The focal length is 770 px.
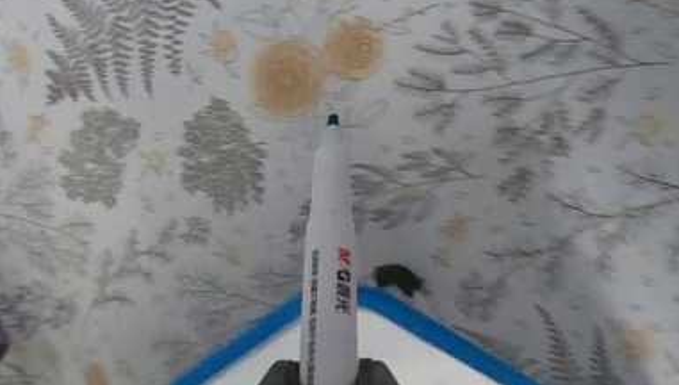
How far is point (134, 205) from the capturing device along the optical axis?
463mm

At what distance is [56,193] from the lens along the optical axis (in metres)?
0.491

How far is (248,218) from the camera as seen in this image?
1.400 ft

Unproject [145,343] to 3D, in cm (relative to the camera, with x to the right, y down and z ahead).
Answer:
(-12.1, 9.4, 47.2)

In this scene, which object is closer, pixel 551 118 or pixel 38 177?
pixel 551 118

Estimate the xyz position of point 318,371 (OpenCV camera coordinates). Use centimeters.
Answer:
(-0.4, 3.0, 12.7)

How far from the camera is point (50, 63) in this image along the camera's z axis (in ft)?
1.577

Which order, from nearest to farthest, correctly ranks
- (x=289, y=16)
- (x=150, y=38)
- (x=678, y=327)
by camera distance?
(x=678, y=327) < (x=289, y=16) < (x=150, y=38)

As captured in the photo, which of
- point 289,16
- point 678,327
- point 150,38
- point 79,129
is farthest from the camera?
point 79,129

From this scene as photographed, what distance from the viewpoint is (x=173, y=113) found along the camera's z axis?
44.2cm

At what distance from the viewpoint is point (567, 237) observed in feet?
1.149

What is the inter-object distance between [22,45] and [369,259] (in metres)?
0.264

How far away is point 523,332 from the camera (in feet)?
1.193

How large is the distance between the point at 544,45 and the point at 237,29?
0.161 m

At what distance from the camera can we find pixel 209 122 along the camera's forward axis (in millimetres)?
432

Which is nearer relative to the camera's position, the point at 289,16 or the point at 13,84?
the point at 289,16

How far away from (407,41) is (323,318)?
0.854ft

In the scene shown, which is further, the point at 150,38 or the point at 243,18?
the point at 150,38

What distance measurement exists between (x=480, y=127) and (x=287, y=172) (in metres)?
0.107

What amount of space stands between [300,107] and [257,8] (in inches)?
2.21

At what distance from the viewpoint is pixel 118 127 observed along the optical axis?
46.2 cm

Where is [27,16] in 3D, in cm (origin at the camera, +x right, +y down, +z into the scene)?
(-19.2, -10.7, 48.4)

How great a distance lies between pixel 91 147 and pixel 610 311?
1.026 ft
